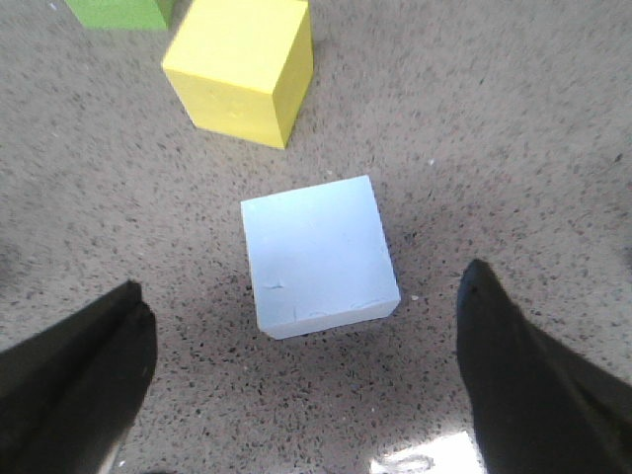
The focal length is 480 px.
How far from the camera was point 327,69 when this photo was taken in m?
0.309

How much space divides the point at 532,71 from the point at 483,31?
0.136 ft

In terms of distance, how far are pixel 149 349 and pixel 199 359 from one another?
0.166 m

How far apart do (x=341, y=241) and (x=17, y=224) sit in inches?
7.82

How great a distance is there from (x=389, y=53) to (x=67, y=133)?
20.8 cm

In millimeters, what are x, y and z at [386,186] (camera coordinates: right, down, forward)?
(40, -17, 281)

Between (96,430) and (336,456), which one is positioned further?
(336,456)

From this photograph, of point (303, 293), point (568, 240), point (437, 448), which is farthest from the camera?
point (568, 240)

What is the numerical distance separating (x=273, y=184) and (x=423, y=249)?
94 mm

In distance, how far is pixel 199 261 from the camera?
271mm

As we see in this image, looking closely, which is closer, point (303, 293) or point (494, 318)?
point (494, 318)

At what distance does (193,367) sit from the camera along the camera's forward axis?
0.253 m

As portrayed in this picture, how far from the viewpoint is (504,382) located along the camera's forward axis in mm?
88

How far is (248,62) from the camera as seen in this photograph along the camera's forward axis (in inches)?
9.45

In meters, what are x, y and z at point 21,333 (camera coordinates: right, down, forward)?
(-0.159, 0.064, 0.263)

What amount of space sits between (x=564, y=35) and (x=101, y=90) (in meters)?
0.297

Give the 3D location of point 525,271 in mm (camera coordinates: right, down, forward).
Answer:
(112, 30, 261)

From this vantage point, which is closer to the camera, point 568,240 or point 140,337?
point 140,337

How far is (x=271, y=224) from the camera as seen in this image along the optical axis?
215 mm

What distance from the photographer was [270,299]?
0.204 m

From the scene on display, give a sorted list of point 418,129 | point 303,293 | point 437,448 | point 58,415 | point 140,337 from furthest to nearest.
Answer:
point 418,129 → point 437,448 → point 303,293 → point 140,337 → point 58,415

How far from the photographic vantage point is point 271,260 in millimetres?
209

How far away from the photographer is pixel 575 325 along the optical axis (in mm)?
251
